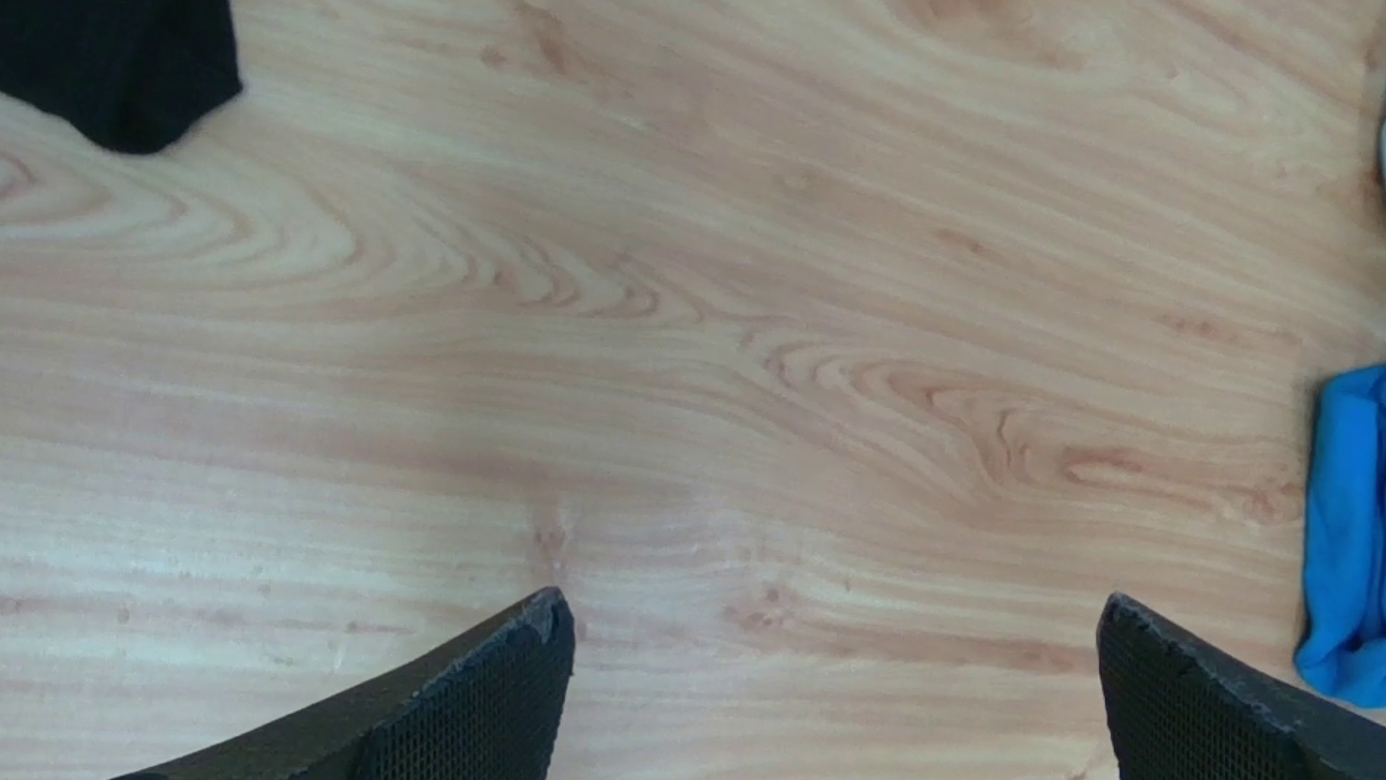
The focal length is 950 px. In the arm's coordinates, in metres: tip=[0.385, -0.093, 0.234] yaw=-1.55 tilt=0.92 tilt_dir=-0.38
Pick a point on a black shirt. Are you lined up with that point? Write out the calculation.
Black shirt: pixel (84, 38)
Spot straight below the gripper: (558, 514)
Gap right in the picture ≈ -0.131 m
Gap up in the picture ≈ 0.134 m
Picture right, in the arm's axes = (cos(yaw), sin(yaw)) = (cos(-1.55), sin(-1.55)) = (0.021, -1.000)
Picture up, in the arm's axes = (-sin(yaw), cos(yaw)) = (1.000, 0.021)
Move = gap right · picture right + gap up · picture up = -0.131 · (0.021, -1.000) + 0.134 · (1.000, 0.021) = (0.131, 0.134) m
New position = tip + move = (0.385, -0.093) + (0.131, 0.134) = (0.516, 0.041) m
Length of the move = √(0.131² + 0.134²) = 0.187 m
Lined up (within 0.02 m)? 0.187 ≥ 0.02, so no
